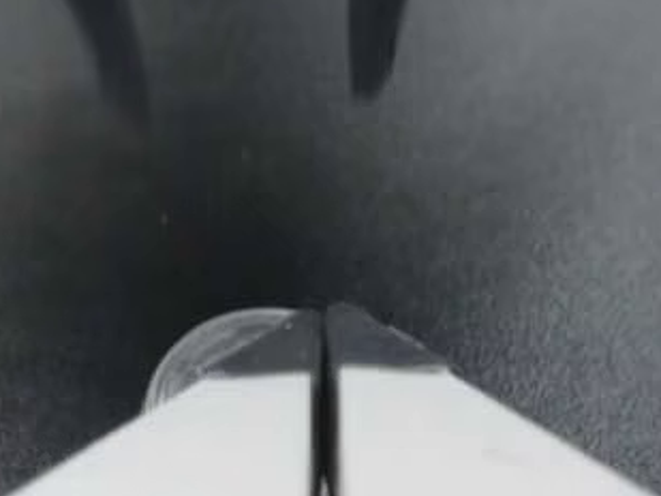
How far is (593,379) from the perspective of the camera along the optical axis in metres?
0.29

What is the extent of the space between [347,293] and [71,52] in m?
0.10

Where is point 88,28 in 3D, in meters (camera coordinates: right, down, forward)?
(-0.061, -0.055, 0.346)

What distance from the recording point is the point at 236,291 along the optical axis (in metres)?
0.30

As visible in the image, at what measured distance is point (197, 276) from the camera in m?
0.30

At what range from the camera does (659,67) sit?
13.29 inches

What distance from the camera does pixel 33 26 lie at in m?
0.35

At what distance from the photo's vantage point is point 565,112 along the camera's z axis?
0.33 m

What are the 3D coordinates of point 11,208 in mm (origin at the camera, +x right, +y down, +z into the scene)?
(-73, -9, 314)

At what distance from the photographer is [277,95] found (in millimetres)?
332

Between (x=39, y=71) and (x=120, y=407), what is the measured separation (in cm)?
9.8

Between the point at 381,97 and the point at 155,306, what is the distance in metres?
0.08

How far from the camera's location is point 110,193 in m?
0.32

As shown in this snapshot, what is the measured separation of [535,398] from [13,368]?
11.0 cm

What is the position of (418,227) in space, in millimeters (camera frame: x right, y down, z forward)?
(20, -5, 310)

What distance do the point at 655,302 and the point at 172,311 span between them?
105mm

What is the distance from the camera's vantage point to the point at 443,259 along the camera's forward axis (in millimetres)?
305

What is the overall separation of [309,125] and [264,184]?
0.070 feet
